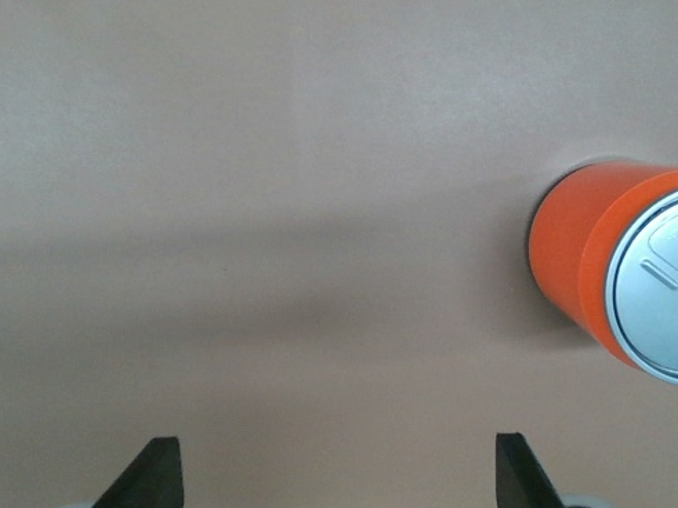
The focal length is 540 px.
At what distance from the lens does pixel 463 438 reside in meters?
0.65

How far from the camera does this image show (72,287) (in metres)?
0.66

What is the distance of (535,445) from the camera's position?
64.4 centimetres

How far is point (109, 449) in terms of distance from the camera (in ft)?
2.28

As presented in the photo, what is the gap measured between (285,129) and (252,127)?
0.121 ft

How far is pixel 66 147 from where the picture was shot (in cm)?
61.9

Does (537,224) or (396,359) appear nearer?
(537,224)

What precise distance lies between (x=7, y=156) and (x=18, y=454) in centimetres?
37.9

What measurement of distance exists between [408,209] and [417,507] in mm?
382

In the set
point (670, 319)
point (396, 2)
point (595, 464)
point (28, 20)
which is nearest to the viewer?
point (670, 319)

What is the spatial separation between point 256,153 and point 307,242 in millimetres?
114

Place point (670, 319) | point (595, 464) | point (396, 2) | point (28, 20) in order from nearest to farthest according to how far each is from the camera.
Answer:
point (670, 319), point (396, 2), point (28, 20), point (595, 464)

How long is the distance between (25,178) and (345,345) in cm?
41.6

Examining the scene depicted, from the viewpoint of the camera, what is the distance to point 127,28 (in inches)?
23.02

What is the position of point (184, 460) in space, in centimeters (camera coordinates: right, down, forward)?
(-19.5, 26.1, 69.0)

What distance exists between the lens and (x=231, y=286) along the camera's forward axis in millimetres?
637

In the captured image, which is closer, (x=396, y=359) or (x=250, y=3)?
(x=250, y=3)

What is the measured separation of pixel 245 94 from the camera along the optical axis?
590mm

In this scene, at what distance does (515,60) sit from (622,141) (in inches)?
5.80

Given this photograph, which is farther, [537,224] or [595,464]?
[595,464]

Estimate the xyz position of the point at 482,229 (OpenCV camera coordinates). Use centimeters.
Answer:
(16.3, -2.7, 59.6)

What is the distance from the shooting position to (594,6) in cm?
53.6

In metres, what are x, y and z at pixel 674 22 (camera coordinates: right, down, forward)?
(0.352, -0.244, 0.532)
